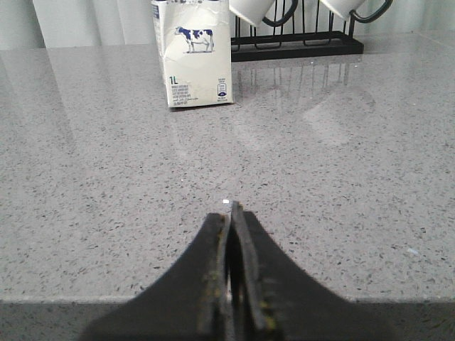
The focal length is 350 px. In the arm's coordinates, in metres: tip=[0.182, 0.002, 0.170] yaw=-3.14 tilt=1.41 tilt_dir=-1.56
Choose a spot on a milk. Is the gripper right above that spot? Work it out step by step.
Milk: pixel (193, 61)
Where the gripper would land: below the image
Gap right in the image ≈ -0.035 m
Gap up in the image ≈ 0.285 m
Image right, in the arm's axes = (cos(yaw), sin(yaw)) = (cos(-3.14), sin(-3.14)) = (-1.000, -0.002)
Image up, in the arm's axes = (-sin(yaw), cos(yaw)) = (0.002, -1.000)
Move = gap right · image right + gap up · image up = -0.035 · (-1.000, -0.002) + 0.285 · (0.002, -1.000) = (0.036, -0.285) m
New position = tip + move = (0.182, 0.002) + (0.036, -0.285) = (0.218, -0.283) m
Length of the move = √(0.036² + (-0.285)²) = 0.287 m
Lined up (within 0.02 m)? 0.287 ≥ 0.02, so no
